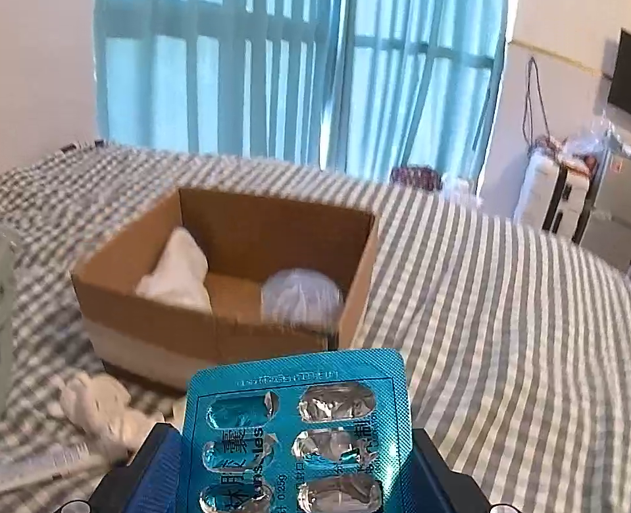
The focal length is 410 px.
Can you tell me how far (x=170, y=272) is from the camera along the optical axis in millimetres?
369

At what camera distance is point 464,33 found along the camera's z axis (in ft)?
6.116

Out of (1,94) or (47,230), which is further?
(1,94)

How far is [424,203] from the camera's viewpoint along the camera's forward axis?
0.611 m

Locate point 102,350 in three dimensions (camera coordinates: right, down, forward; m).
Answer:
(-0.182, 0.075, 0.306)

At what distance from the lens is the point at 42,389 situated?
11.46 inches

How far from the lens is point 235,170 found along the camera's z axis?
674 millimetres

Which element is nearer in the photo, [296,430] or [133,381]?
[296,430]

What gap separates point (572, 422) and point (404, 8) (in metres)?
2.237

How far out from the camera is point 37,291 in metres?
0.391

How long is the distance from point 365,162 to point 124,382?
221.0 cm

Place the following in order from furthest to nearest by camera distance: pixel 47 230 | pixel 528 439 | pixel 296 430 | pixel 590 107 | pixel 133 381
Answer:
pixel 590 107
pixel 47 230
pixel 133 381
pixel 528 439
pixel 296 430

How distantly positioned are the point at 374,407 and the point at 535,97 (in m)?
2.177

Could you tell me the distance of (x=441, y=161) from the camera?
88.05 inches

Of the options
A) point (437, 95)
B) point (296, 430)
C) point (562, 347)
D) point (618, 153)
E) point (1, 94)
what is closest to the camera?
point (296, 430)

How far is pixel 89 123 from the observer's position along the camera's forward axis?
0.826 meters

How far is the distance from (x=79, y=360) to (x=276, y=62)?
5.140 feet

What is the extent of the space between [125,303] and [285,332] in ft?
0.391

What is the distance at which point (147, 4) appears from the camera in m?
0.920

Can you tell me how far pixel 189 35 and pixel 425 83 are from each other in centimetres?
140.4

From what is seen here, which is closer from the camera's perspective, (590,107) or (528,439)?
(528,439)

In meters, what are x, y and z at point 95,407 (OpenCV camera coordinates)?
(-0.169, 0.111, 0.262)

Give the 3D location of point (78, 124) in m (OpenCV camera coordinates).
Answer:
(-0.533, -0.328, 0.793)
